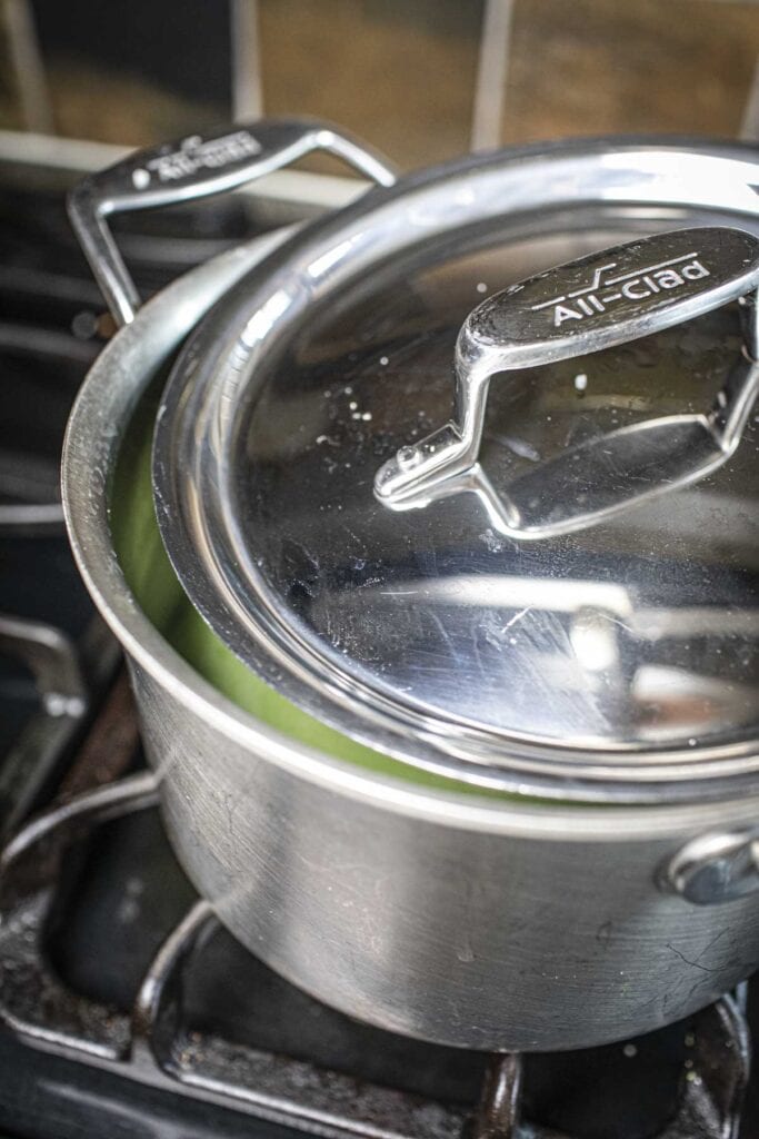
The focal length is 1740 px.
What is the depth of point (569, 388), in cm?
49.5
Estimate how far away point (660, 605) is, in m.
0.448
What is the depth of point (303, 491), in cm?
47.8
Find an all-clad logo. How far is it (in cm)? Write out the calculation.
Pixel: (623, 288)
Opposite edges: (532, 312), (703, 266)
Span in the image = sqrt((703 - 532)**2 + (312 - 266)**2) = 177 px
True span ~ 4.6 cm
Depth = focal length * true span / span in the image = 1740 * 4.6 / 177 = 45.2 cm
